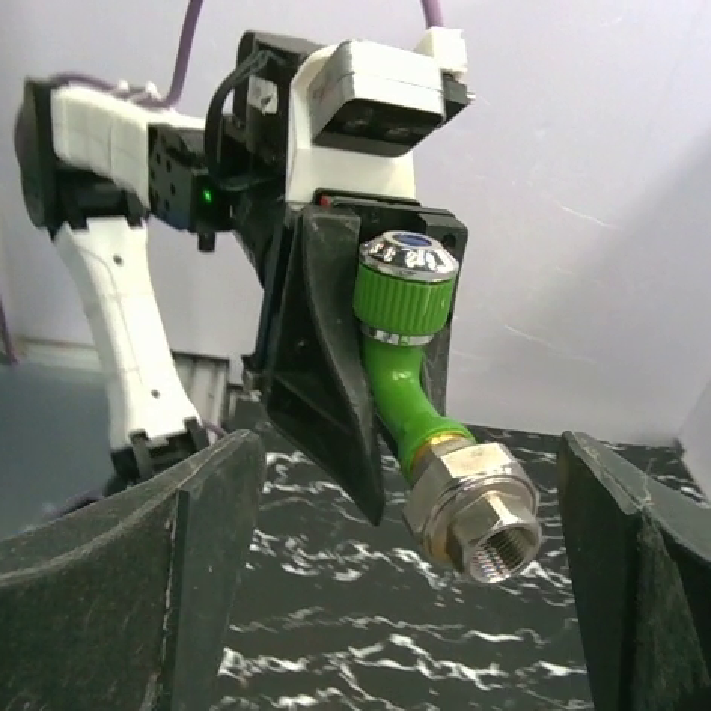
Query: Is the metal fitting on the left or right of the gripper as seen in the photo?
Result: right
